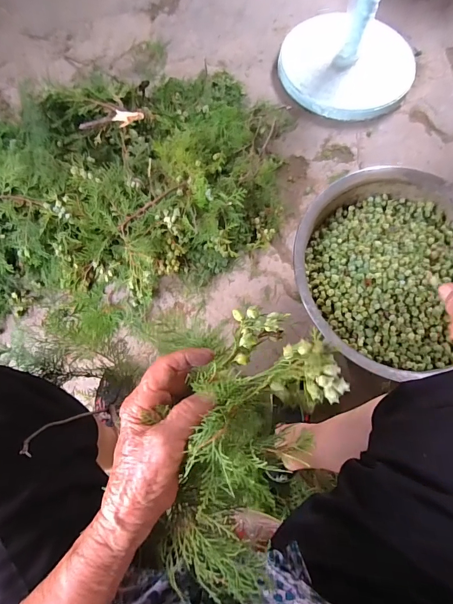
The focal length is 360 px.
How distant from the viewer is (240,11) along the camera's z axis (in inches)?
45.68

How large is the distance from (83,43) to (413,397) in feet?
4.172

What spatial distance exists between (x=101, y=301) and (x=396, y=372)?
0.642m

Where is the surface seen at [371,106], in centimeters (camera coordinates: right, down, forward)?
(41.1, -55.2, 102.8)

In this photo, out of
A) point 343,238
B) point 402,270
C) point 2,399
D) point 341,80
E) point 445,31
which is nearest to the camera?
point 2,399

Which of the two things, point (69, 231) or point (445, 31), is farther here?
point (445, 31)

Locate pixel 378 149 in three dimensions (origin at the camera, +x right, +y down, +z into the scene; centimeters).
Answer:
(42.1, -42.2, 100.7)

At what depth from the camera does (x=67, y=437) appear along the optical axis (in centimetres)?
37.8

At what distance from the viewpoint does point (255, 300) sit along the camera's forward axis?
2.802 feet

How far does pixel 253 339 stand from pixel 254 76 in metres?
1.055

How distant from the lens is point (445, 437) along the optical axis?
0.375 meters

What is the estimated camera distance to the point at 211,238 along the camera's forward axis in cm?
80.8

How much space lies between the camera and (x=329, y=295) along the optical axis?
730 mm

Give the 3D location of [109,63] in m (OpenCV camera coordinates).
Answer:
(-0.349, -0.713, 1.078)

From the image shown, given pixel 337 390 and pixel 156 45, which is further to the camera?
pixel 156 45

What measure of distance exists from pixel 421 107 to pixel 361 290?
27.78 inches

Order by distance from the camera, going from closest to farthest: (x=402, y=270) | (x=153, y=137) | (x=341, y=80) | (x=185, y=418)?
(x=185, y=418) < (x=402, y=270) < (x=153, y=137) < (x=341, y=80)

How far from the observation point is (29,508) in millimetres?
326

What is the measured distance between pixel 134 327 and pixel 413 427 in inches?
23.42

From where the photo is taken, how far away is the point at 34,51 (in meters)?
1.076

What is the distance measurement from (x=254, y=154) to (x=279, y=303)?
0.391 m

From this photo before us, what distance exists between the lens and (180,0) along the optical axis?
1.174 metres

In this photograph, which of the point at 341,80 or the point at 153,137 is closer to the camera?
the point at 153,137
